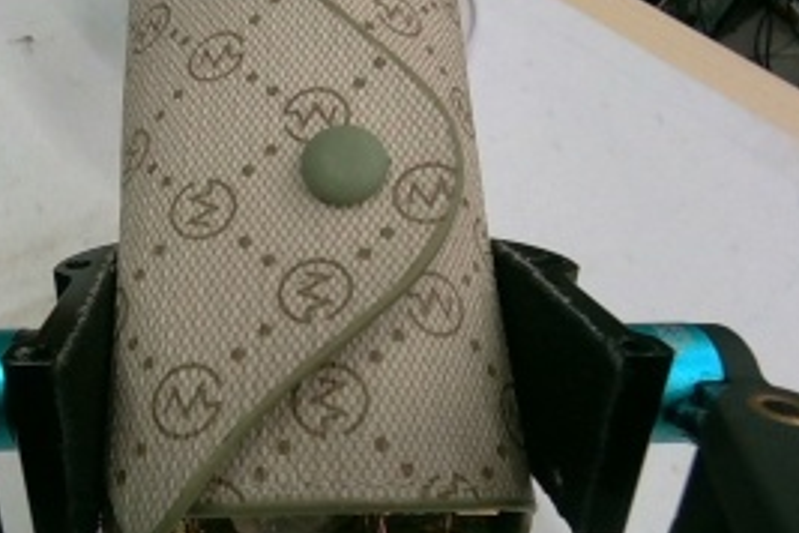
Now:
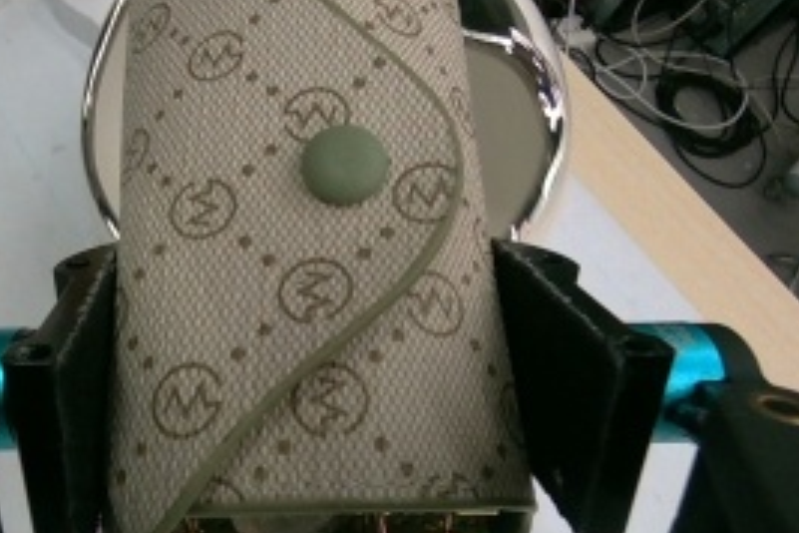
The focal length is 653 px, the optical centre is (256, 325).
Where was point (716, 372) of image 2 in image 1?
on the gripper
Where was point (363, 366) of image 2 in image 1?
moved
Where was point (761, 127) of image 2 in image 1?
hidden
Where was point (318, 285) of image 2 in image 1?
moved
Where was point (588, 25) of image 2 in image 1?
hidden
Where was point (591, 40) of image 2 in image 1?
hidden
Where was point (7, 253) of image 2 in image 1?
[62, 35]
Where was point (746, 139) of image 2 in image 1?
hidden
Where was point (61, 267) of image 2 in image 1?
on the gripper
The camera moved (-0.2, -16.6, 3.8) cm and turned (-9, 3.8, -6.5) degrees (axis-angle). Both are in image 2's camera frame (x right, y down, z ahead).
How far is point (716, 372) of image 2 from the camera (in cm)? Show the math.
Match in image 1: it moves with the camera, so can't triangulate
Depth ≈ 8.1 cm
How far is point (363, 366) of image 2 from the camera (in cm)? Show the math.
Match in image 1: it moved, so can't triangulate
Depth ≈ 8.8 cm
